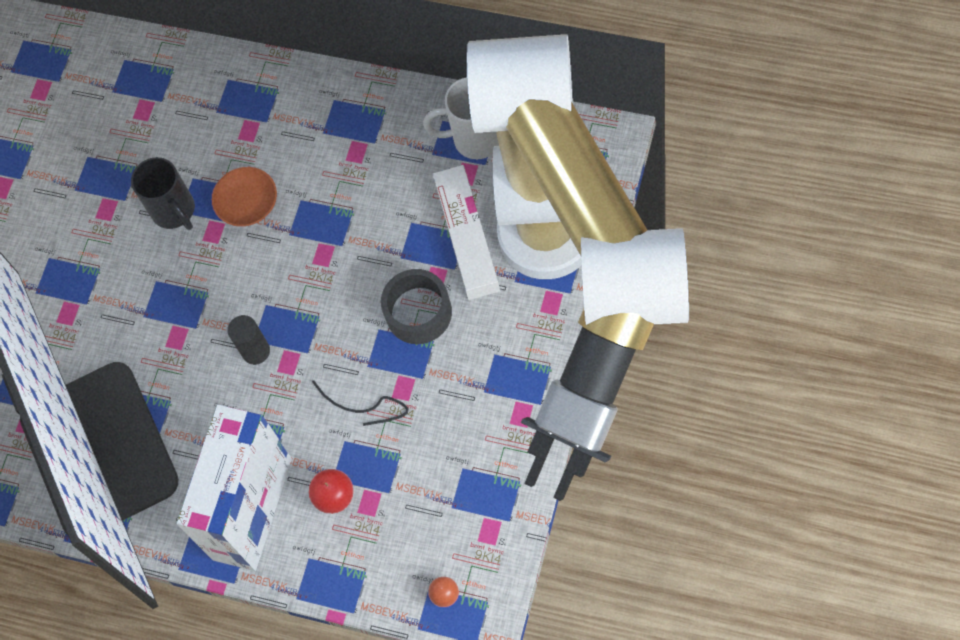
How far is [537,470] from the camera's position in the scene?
198.5 cm

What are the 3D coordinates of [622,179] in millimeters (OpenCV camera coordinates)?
(204, -201, 2486)

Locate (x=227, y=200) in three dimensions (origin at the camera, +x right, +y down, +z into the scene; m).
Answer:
(-0.367, -0.174, 2.533)

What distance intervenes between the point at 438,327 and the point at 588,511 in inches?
30.61

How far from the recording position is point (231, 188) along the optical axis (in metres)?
2.539

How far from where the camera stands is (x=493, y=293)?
8.008 ft

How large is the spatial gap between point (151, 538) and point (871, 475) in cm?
131.4

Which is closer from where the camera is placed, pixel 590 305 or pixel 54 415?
pixel 590 305

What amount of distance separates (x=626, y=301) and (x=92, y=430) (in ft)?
2.885

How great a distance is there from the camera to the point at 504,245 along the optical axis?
242.8cm

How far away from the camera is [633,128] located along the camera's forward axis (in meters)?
2.515

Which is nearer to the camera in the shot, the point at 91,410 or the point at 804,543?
the point at 91,410

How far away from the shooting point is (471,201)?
245.8cm

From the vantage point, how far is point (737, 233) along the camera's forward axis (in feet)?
10.587

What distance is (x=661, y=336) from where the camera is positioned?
316.6 centimetres

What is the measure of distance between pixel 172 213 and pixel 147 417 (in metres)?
0.298

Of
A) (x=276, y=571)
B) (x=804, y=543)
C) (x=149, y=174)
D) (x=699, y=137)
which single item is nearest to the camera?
(x=276, y=571)
